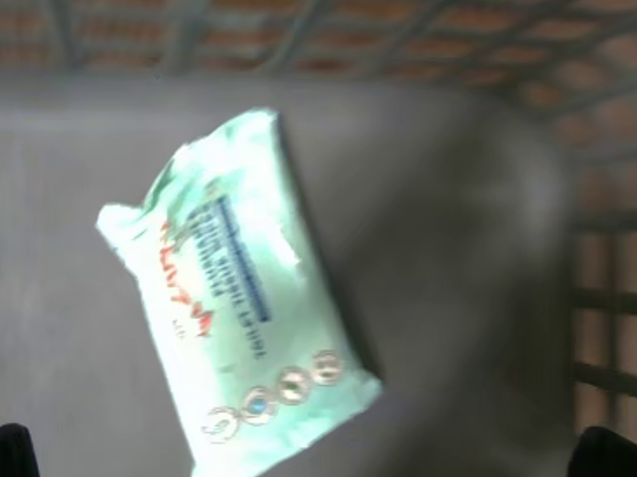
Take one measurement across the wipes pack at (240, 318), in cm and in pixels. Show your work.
Actual span: about 13.3 cm
Opposite edges: (175, 150), (293, 455)
Span in pixels = sqrt((293 - 175)^2 + (455 - 150)^2) = 327 px
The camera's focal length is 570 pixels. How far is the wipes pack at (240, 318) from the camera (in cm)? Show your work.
Depth = focal length * actual span / span in pixels = 570 * 13.3 / 327 = 23.2 cm
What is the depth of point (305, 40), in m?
0.19
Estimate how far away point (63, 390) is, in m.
0.21
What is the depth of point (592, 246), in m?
0.26
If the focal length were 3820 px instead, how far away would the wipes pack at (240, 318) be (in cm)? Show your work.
Depth = focal length * actual span / span in pixels = 3820 * 13.3 / 327 = 155.4 cm
